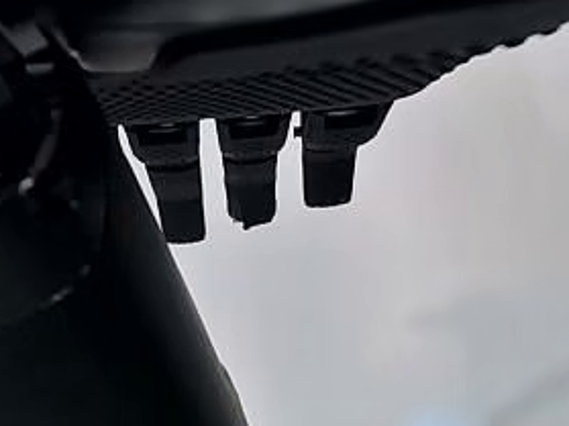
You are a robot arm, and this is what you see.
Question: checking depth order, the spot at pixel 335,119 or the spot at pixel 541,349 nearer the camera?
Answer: the spot at pixel 335,119

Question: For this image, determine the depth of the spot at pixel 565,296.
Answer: 17.1 in

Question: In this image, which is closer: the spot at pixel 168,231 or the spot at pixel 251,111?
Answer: the spot at pixel 251,111

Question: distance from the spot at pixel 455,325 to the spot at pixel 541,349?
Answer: 2.0 in

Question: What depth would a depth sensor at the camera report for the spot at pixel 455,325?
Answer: 17.6 in

